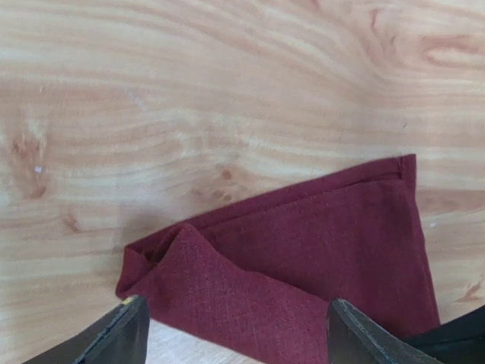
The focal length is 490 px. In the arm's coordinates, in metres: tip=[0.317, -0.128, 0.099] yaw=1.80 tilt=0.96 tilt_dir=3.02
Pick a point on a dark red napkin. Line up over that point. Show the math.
Dark red napkin: at (241, 271)
Where the gripper would land: (165, 291)
Error right in the image ≈ 0.039 m
Error up in the image ≈ 0.007 m
Image right, in the arm's axes = (cos(yaw), sin(yaw)) = (cos(1.80), sin(1.80)) = (-0.227, 0.974)
Image up, in the arm's axes = (-sin(yaw), cos(yaw)) = (-0.974, -0.227)
Move = error right · image right + error up · image up = 0.039 · (-0.227, 0.974) + 0.007 · (-0.974, -0.227) = (-0.016, 0.036) m
Target = tip + move = (0.317, -0.128) + (-0.016, 0.036) = (0.301, -0.092) m
Distance to move = √((-0.016)² + 0.036²) = 0.039 m
Lined up already (within 0.02 m)? 0.039 ≥ 0.02, so no
